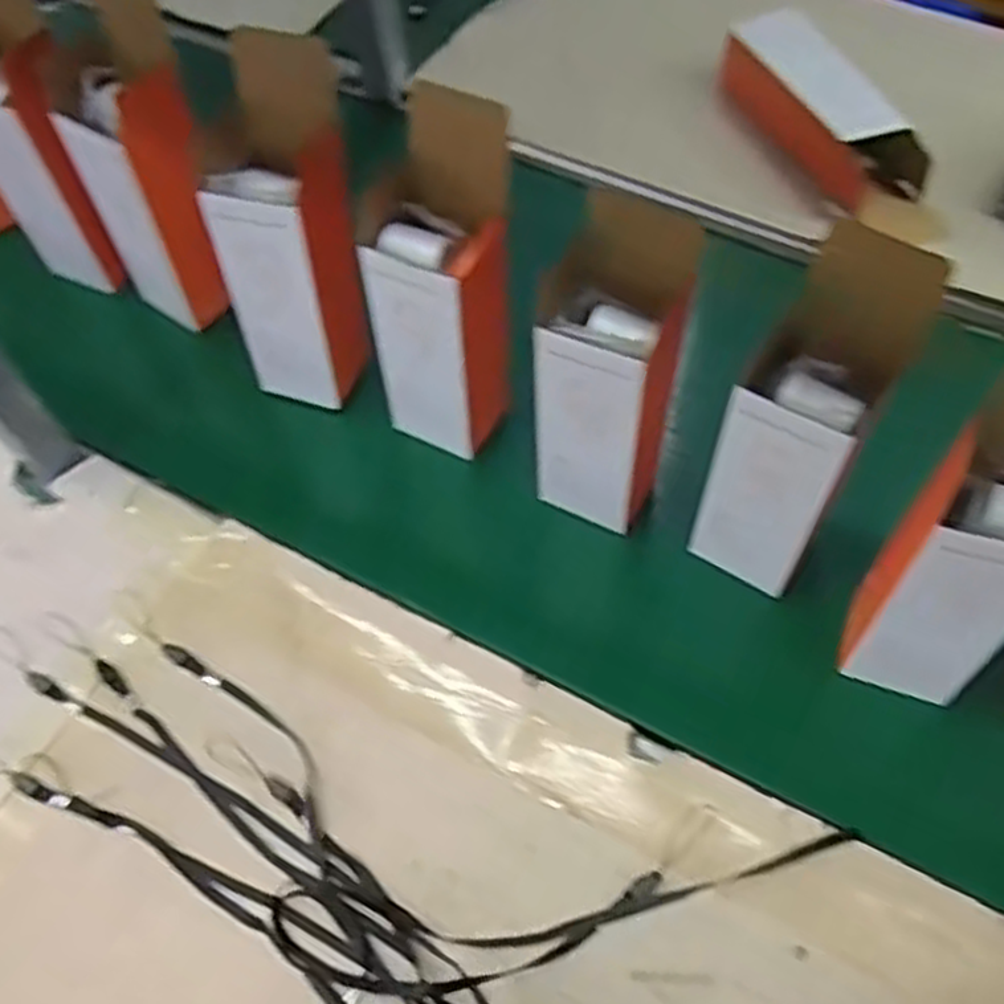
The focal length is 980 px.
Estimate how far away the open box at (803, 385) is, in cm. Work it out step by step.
Endpoints: (899, 239), (715, 567)
Physical size ≈ 20.8 cm
Apparent size = √((899 - 715)² + (567 - 239)²) = 376 px
Distance from the camera = focal length · physical size / apparent size = 980 · 20.8 / 376 = 54.2 cm
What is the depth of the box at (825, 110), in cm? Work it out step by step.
Endpoints: (732, 25), (912, 201)
Physical size ≈ 20.3 cm
Apparent size = √((912 - 732)² + (201 - 25)²) = 252 px
Distance from the camera = focal length · physical size / apparent size = 980 · 20.3 / 252 = 78.9 cm
